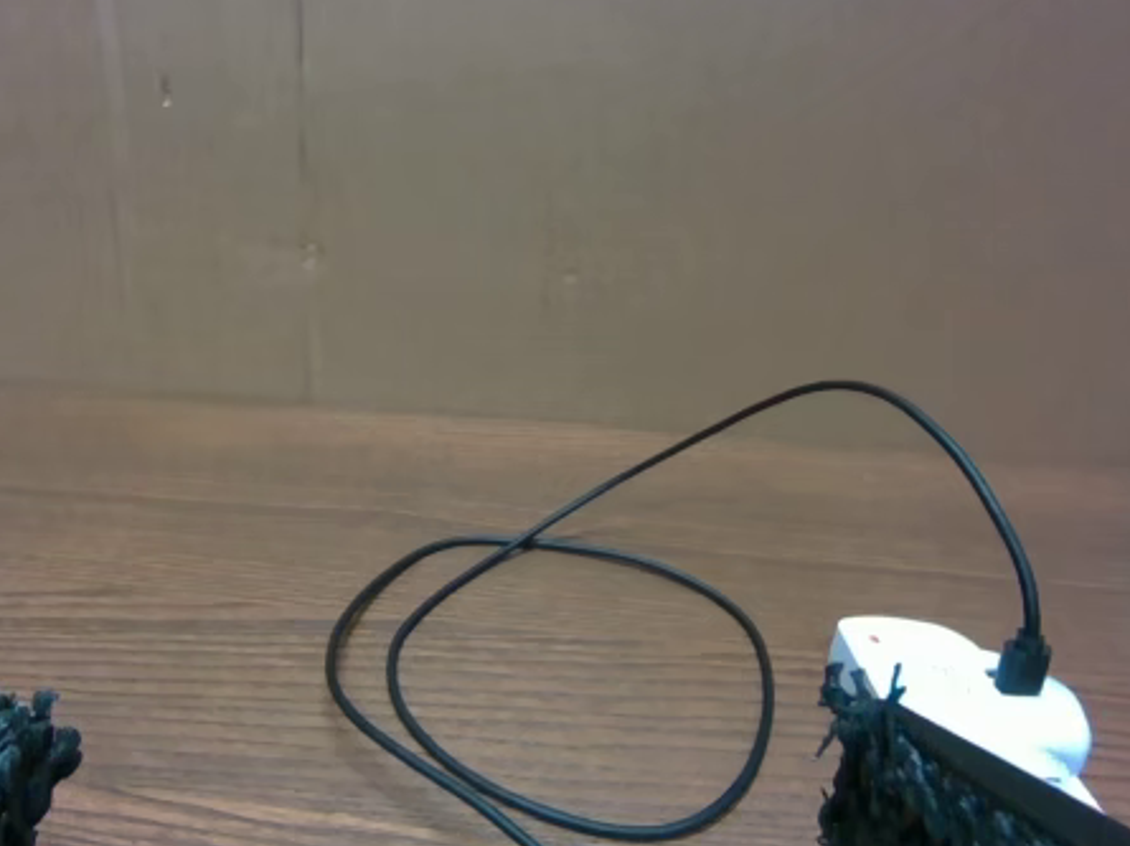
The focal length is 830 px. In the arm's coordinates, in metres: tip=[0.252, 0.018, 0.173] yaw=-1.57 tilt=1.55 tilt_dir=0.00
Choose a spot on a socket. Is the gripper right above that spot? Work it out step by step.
Socket: at (966, 684)
Going straight down, the gripper lands: below the picture
Gap right in the picture ≈ 0.187 m
Gap up in the picture ≈ 0.156 m
Picture right, in the arm's axes = (cos(yaw), sin(yaw)) = (cos(-1.57), sin(-1.57)) = (0.001, -1.000)
Picture up, in the arm's axes = (-sin(yaw), cos(yaw)) = (1.000, 0.001)
Move = gap right × picture right + gap up × picture up = 0.187 × (0.001, -1.000) + 0.156 × (1.000, 0.001) = (0.156, -0.187) m
New position = tip + move = (0.252, 0.018) + (0.156, -0.187) = (0.408, -0.169) m
Length of the move = √(0.156² + (-0.187)²) = 0.244 m
Lined up (within 0.02 m)? 0.244 ≥ 0.02, so no
